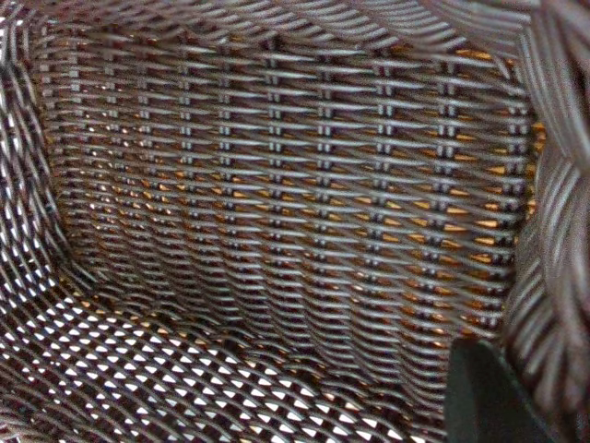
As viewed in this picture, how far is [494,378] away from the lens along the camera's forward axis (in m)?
0.104

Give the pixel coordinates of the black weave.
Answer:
(277, 185)

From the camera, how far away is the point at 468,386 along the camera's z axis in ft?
0.337

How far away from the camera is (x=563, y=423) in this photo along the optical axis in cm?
11.0

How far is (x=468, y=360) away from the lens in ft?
0.367
